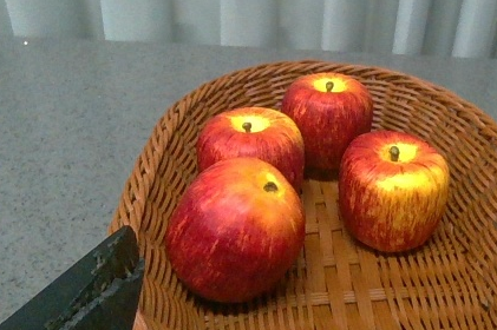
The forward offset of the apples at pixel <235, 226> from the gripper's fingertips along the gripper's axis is 93 millimetres.
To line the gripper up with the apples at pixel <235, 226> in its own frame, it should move 32 millimetres left and 79 millimetres down.
